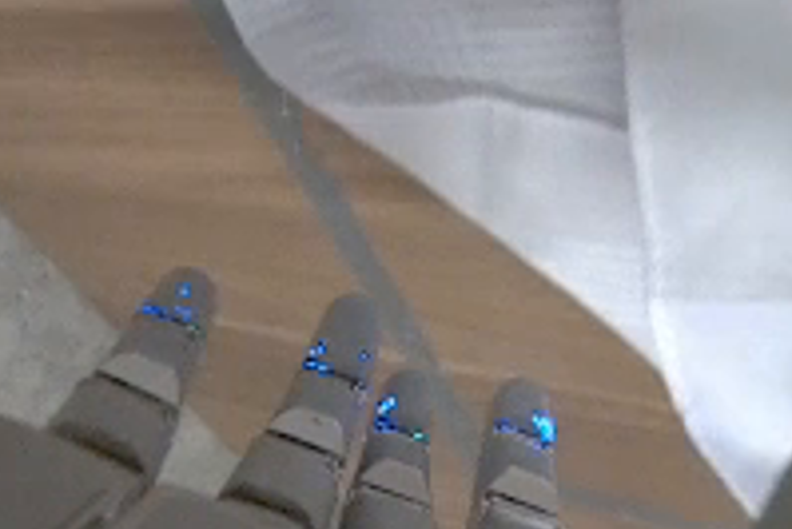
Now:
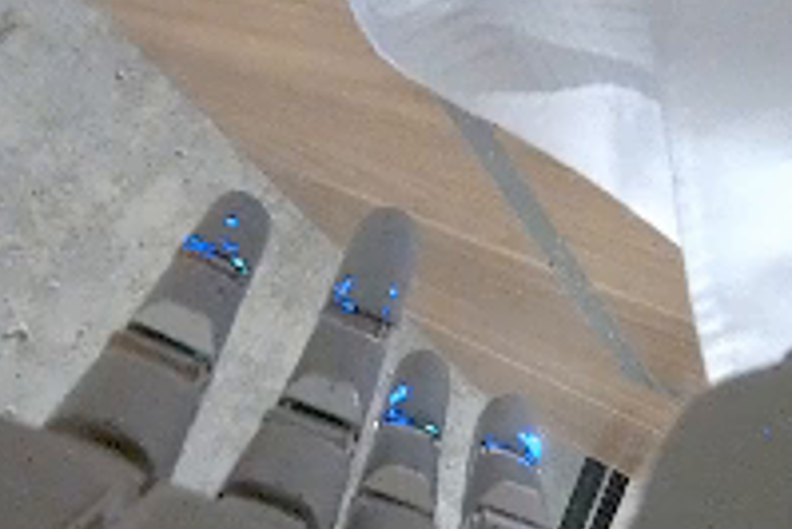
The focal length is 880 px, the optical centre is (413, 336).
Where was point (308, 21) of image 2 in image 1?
[165, 121]
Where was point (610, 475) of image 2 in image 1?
out of view
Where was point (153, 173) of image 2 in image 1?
out of view
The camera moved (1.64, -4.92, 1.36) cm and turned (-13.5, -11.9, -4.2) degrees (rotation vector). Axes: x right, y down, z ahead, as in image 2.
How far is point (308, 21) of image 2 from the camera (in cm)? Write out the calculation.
Match in image 1: (165, 121)
Lens distortion: small, but non-square pixels can throw off triangulation
Estimated depth ≈ 26.1 cm
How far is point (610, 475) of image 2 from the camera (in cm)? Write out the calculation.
Match in image 1: out of view, so can't triangulate
Estimated depth ≈ 63.5 cm
